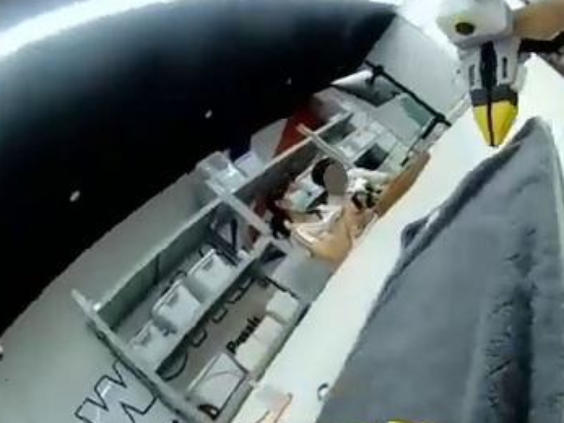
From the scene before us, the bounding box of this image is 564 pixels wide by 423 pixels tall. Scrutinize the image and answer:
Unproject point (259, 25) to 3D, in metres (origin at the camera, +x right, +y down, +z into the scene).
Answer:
(-0.344, -1.869, 3.117)

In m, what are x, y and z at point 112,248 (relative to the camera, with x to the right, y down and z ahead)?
(-1.614, 0.259, 2.955)

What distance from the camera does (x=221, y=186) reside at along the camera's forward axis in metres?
3.054

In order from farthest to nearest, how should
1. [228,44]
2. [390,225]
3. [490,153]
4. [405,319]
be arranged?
1. [228,44]
2. [390,225]
3. [490,153]
4. [405,319]

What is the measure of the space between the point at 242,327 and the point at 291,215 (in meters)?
1.523

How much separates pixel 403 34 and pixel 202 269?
5019 mm

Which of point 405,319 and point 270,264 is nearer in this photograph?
point 405,319

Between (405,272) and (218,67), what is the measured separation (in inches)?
124.37

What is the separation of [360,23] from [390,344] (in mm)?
5338

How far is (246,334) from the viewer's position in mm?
2907

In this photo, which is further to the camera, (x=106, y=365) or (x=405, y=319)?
(x=106, y=365)

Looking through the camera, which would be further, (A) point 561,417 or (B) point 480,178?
(B) point 480,178

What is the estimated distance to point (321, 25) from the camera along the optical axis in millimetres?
3948

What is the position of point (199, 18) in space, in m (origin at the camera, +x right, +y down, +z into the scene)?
(-0.773, -1.575, 2.457)

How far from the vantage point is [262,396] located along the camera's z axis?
0.535m

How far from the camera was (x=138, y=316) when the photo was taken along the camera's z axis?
8.553 ft

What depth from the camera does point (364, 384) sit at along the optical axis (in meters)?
0.304

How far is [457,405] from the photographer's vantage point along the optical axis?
0.156 meters

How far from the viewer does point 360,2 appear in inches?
162.93

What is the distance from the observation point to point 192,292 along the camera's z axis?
2479 mm

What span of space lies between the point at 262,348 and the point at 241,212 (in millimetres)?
1112

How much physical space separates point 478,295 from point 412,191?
40.19 inches

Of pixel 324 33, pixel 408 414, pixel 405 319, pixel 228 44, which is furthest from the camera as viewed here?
pixel 324 33
